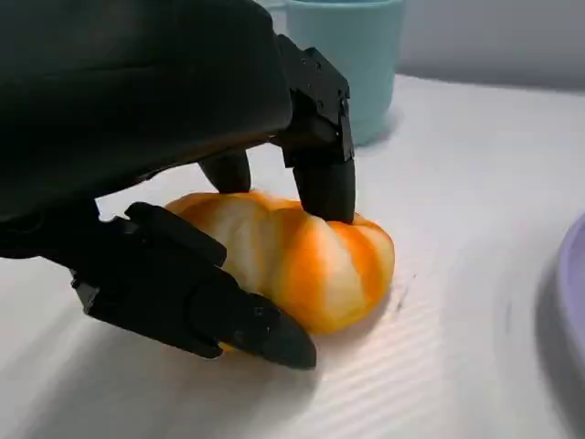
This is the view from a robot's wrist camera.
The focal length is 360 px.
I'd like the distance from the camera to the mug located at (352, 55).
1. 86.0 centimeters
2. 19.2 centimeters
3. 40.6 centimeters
2
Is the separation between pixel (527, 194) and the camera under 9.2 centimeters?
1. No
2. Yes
1
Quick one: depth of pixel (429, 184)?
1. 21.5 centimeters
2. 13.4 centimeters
1
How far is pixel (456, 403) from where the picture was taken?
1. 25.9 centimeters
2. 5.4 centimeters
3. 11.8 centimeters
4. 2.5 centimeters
3
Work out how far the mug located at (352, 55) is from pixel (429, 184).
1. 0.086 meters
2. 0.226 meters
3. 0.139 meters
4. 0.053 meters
1
